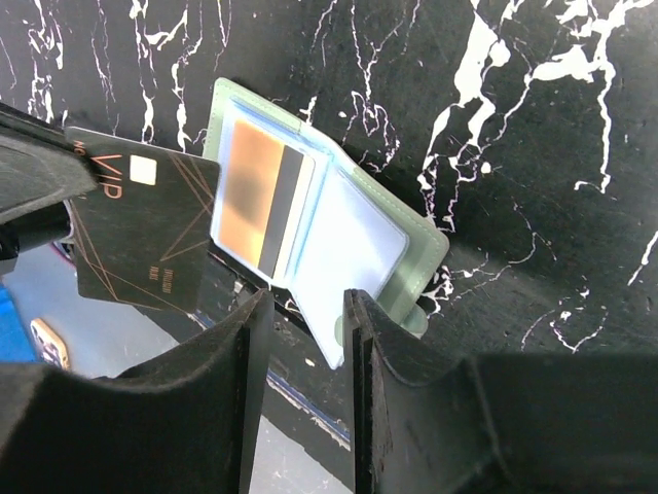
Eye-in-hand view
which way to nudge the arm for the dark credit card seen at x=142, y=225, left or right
left

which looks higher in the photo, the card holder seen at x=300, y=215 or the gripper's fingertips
the card holder seen at x=300, y=215

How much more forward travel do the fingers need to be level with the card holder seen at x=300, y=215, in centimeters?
7.2

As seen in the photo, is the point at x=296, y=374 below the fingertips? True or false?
true

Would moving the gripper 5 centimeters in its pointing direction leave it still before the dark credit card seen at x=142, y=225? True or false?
false

